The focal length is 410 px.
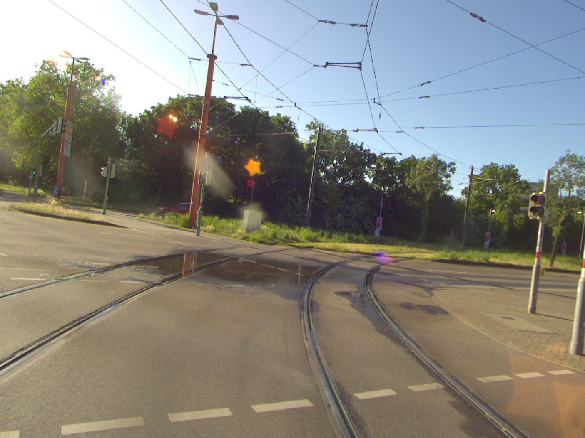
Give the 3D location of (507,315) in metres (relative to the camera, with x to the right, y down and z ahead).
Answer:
(5.08, 2.20, 9.59)

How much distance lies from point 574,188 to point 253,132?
31.4m

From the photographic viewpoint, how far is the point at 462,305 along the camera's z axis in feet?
34.0

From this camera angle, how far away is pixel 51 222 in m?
16.8

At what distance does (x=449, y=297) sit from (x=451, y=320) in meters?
3.54

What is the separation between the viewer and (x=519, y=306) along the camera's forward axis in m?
11.3

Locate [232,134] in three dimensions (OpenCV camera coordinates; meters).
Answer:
(-6.51, -8.92, 44.96)

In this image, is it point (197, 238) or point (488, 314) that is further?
point (197, 238)

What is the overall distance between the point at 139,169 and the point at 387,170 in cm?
3308

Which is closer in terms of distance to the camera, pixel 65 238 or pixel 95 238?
pixel 65 238

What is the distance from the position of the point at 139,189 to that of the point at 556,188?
4144 cm

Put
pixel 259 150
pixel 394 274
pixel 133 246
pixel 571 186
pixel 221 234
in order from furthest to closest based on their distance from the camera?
pixel 259 150 → pixel 571 186 → pixel 221 234 → pixel 394 274 → pixel 133 246

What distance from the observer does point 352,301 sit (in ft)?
28.4

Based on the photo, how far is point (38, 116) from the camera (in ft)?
174

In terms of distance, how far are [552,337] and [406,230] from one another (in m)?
52.5

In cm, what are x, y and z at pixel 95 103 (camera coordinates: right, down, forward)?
(-2647, -1503, 5587)

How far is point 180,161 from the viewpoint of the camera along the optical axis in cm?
4320

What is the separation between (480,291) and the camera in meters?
13.4

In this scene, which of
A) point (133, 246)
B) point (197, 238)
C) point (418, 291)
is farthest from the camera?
point (197, 238)

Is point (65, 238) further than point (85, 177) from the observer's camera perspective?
No

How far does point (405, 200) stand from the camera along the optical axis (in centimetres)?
5838

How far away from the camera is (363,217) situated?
5896 cm

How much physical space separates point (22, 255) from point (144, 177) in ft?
125
